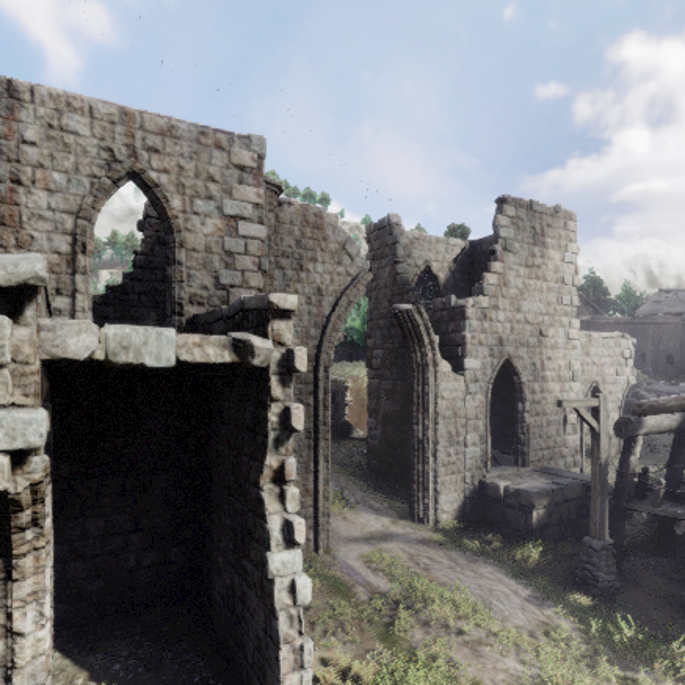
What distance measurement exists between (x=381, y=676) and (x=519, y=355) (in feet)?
39.9

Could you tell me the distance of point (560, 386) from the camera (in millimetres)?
18680

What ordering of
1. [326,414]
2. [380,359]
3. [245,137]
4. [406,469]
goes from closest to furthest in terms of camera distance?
[245,137], [326,414], [406,469], [380,359]

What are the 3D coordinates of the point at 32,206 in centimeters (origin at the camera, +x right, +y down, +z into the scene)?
(-610, -267, 1034)

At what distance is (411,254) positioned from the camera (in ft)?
73.7

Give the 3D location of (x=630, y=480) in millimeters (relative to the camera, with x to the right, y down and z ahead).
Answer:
(7623, 3651, 12732)

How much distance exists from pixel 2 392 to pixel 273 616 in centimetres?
460

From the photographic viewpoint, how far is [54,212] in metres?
10.5

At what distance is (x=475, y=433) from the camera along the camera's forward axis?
53.8ft

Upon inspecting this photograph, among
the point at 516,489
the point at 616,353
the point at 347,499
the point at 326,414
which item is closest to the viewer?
the point at 326,414

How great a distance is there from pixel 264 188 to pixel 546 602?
38.9 ft

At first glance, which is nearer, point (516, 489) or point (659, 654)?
point (659, 654)

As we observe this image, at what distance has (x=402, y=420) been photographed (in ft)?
62.9

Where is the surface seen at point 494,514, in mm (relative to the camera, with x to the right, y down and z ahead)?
(4876, 5514, 15536)

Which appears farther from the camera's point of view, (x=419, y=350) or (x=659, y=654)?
(x=419, y=350)

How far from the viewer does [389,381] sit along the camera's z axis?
20022 millimetres

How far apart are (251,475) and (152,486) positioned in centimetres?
423

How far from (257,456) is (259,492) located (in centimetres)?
55

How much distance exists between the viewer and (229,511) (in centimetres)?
900

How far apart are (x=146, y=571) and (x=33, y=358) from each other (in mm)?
7599

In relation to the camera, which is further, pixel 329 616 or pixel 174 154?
pixel 174 154

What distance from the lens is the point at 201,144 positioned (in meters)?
12.0

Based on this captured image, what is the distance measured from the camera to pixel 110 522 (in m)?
10.6
